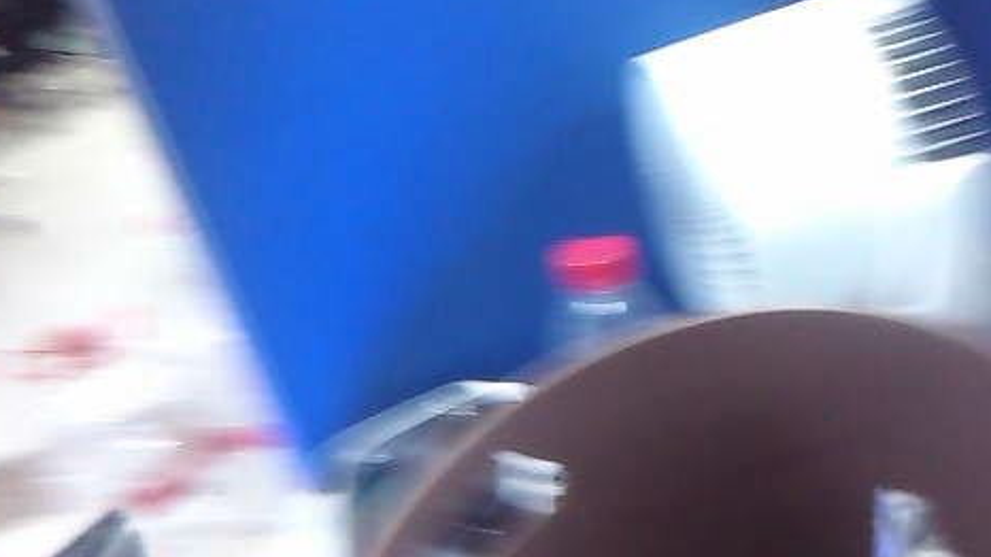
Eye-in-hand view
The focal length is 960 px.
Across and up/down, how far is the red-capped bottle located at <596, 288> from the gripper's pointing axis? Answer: 0.1 cm right / 27.1 cm down
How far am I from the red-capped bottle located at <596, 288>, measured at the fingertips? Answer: 45.0 cm
